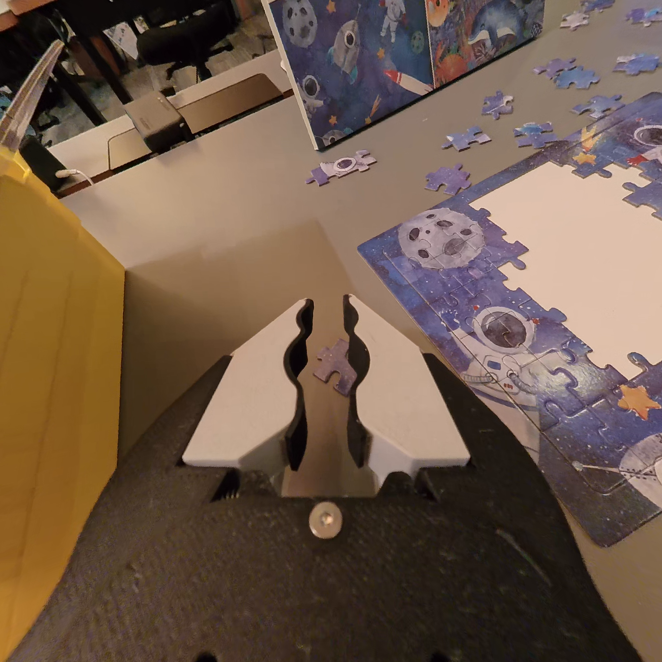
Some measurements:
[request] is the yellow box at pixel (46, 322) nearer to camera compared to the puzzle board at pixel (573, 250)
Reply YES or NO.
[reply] YES
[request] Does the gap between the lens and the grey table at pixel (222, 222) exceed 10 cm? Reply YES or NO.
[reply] YES
